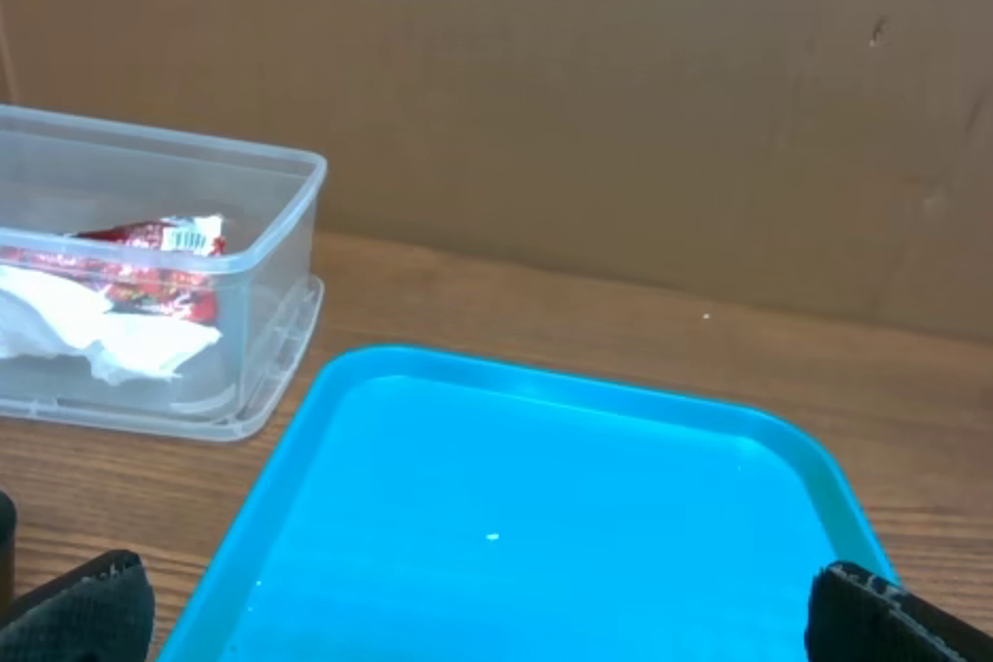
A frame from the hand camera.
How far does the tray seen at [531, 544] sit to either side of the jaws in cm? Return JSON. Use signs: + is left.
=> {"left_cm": -2.2}
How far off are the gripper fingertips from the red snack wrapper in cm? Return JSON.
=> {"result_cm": 28.0}
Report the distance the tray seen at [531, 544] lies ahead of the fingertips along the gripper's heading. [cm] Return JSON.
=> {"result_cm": 18.1}
